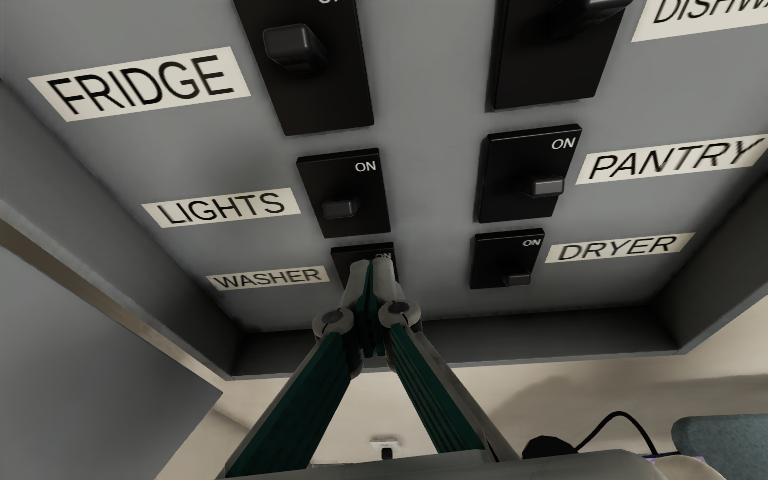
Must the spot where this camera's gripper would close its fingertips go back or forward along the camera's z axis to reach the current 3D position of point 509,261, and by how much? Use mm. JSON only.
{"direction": "forward", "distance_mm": 20}

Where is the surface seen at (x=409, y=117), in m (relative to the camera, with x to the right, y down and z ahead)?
(0.011, -0.054, 0.134)

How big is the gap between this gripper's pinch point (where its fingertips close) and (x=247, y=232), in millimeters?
84

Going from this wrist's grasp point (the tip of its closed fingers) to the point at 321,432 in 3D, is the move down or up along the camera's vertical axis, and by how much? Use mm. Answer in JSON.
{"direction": "down", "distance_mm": 35}

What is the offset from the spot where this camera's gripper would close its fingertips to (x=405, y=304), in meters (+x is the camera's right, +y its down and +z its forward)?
(0.014, -0.001, -0.048)

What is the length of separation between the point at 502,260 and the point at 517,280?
0.071 ft

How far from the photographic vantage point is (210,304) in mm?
232

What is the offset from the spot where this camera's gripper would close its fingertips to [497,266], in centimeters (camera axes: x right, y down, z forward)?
(7.7, -1.1, 2.0)

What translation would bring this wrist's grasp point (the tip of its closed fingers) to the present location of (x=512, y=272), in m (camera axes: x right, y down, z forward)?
(0.080, -0.009, 0.005)

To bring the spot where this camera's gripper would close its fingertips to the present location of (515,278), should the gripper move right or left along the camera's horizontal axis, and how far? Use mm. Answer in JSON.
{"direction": "right", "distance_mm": 81}

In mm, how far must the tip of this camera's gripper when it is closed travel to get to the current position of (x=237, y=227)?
89

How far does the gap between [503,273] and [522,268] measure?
11mm

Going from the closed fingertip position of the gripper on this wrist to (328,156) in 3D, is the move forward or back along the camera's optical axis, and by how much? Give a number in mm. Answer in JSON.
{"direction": "back", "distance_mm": 26}

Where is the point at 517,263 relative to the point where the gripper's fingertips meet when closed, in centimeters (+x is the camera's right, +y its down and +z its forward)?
(8.7, -1.3, 1.6)

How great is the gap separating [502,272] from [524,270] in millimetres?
12

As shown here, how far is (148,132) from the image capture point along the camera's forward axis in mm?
138

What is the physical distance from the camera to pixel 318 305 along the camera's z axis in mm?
243

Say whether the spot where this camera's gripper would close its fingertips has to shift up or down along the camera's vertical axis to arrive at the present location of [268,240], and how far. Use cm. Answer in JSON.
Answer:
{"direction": "up", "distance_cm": 2.7}

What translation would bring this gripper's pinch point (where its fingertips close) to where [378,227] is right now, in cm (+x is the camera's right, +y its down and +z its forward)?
(0.3, -3.4, 0.4)

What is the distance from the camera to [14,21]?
0.108 metres
